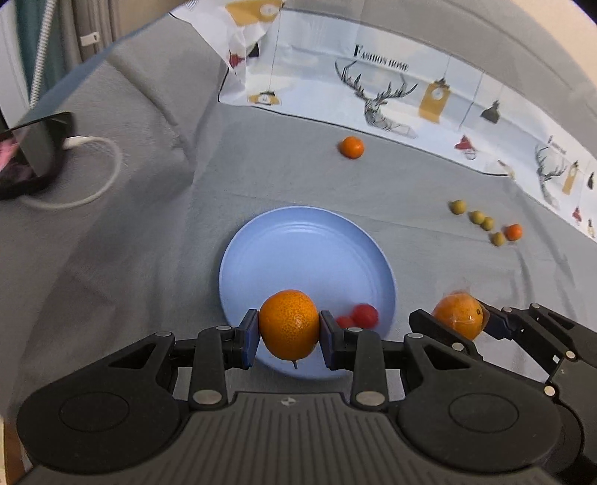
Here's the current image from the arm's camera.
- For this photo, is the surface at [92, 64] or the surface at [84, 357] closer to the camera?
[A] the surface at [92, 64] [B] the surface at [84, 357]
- [B]
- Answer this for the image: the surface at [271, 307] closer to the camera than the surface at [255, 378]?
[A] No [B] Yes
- [B]
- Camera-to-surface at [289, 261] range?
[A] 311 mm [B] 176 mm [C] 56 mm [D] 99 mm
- [A]
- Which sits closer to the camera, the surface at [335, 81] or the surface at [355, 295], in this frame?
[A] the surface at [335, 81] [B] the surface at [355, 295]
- [B]
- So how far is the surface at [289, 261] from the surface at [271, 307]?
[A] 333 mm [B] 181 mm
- [B]
